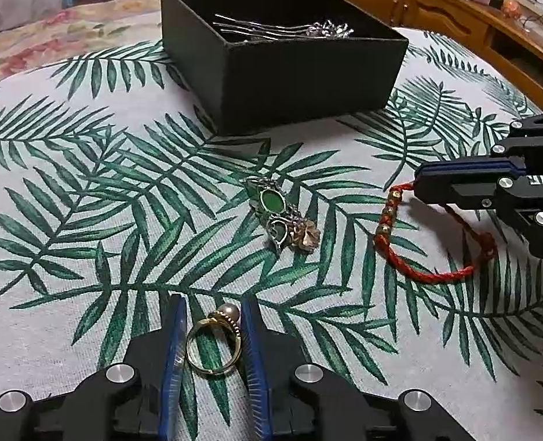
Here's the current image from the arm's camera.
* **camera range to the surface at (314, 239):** 0.16m
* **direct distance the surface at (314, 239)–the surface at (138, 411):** 0.11m
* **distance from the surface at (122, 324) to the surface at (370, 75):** 0.20m
